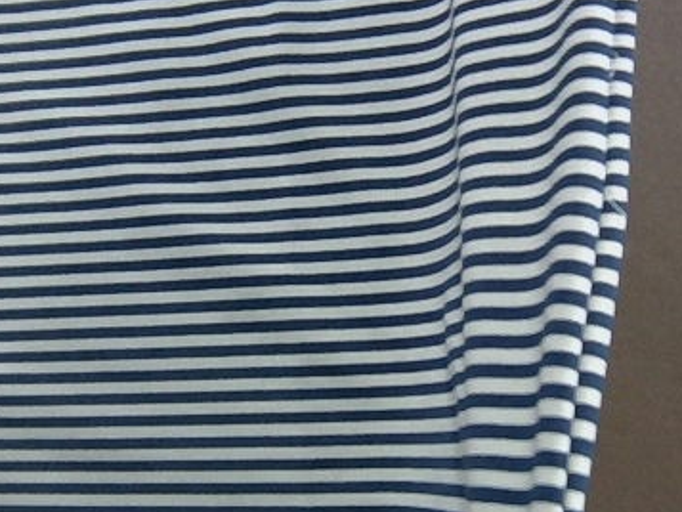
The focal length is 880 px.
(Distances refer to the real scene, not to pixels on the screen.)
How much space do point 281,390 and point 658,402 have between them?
0.096 metres

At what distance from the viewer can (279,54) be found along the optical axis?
0.823ft

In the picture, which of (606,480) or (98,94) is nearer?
(606,480)

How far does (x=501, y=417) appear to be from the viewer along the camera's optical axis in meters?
0.183

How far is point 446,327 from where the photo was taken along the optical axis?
21.5cm

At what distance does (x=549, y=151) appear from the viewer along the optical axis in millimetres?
201

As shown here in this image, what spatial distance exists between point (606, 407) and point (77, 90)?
17.0 centimetres

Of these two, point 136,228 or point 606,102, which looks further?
point 136,228

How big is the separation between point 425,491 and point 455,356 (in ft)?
0.109

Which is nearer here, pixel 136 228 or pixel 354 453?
pixel 354 453

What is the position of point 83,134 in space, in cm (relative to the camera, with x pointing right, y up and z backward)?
(-7.0, 3.3, -25.6)

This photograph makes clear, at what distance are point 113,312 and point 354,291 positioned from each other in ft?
0.212

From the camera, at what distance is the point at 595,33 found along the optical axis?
0.206 meters

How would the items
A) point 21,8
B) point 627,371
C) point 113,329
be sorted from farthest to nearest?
1. point 21,8
2. point 113,329
3. point 627,371

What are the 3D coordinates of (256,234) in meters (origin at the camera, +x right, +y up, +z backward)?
(-0.022, 0.006, -0.237)

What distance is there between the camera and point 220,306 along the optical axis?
0.234 metres

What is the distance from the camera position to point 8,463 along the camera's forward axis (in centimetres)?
23.9

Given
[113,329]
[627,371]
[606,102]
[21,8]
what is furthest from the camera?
[21,8]

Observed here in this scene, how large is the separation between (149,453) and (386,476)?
0.203 ft

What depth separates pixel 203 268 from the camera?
23.7 cm

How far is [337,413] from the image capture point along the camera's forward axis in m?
0.220

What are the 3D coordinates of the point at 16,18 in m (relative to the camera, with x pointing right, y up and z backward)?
(-0.092, 0.068, -0.272)
